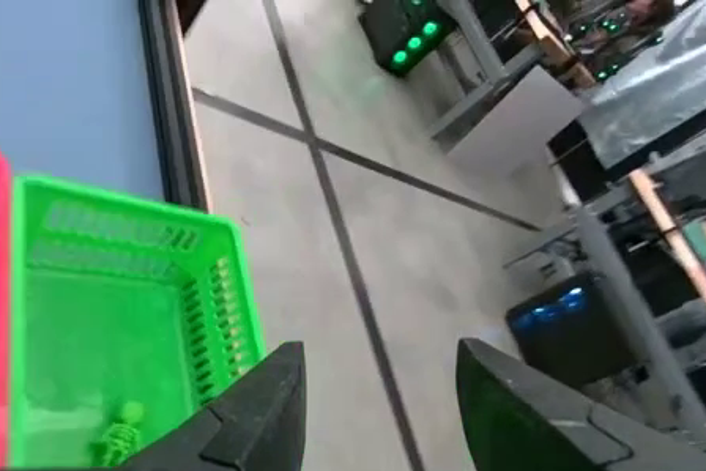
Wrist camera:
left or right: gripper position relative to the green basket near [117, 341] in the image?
Right
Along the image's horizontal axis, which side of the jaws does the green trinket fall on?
Left
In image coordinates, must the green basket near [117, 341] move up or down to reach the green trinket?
Down
